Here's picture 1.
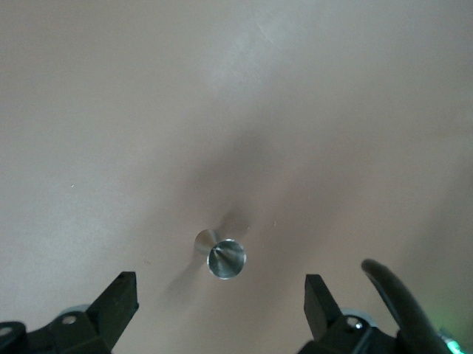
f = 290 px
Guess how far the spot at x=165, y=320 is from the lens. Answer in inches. That's 17.0 inches.
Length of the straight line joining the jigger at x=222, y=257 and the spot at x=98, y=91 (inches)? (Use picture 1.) Best guess: 11.8 inches.
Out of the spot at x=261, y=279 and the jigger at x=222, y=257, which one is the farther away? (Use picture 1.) Probably the spot at x=261, y=279.
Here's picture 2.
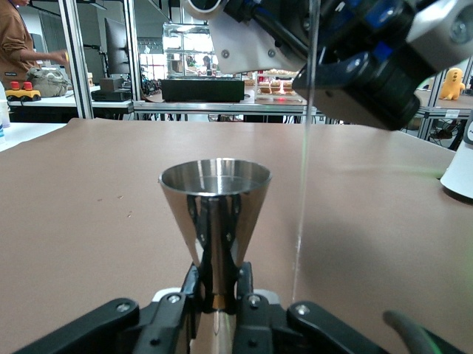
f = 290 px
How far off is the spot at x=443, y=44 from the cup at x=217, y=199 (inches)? Roughly 4.9 inches in a straight line.
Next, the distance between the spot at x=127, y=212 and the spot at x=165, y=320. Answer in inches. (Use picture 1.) approx 6.9 inches
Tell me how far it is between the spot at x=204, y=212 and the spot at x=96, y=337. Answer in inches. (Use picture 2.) My estimate is 2.2 inches.
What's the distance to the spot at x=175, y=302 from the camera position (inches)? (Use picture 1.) 17.3 inches or so.
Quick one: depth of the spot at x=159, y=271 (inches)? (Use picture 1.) Looks like 17.0 inches.
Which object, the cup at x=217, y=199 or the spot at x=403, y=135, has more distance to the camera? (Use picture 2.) The spot at x=403, y=135 is further.
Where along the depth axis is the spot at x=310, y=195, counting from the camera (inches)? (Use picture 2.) Close to 19.7 inches.
